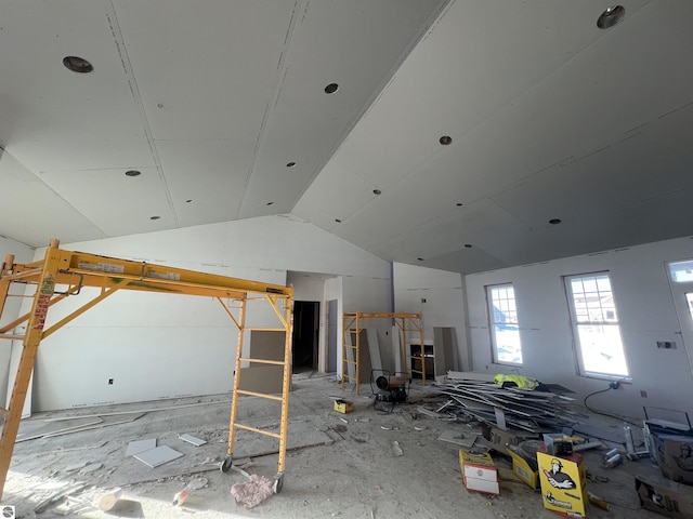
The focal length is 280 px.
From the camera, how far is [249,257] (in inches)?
267

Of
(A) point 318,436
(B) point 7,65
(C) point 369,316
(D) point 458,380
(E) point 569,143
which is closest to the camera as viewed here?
(B) point 7,65

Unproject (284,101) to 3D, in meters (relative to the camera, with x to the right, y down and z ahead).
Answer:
(-0.65, -1.65, 2.94)

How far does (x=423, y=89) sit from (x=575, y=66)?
130 cm

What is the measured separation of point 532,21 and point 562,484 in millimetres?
3785

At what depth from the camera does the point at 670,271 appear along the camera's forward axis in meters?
4.44

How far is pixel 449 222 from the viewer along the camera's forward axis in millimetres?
5406

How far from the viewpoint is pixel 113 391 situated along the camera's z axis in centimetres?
522

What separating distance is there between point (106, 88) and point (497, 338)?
808 cm

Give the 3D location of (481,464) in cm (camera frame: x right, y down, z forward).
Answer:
(127, 193, 265)

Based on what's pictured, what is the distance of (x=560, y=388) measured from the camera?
4512 mm

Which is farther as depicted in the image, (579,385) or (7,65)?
(579,385)

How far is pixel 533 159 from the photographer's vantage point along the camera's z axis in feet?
11.4

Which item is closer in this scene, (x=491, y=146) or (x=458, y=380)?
(x=491, y=146)

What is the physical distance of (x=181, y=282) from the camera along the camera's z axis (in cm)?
225

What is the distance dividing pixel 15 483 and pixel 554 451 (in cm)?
513

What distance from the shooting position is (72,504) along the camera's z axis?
7.93 ft

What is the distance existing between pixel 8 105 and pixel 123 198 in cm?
219

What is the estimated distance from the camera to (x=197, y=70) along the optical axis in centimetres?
224

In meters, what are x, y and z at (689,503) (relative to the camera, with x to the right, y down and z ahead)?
(2.67, 1.90, 2.20)

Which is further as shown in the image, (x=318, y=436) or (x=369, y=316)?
(x=369, y=316)

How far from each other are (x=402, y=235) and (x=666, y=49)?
4671 mm

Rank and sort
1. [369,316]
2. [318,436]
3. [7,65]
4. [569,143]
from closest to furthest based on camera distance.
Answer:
[7,65] → [569,143] → [318,436] → [369,316]
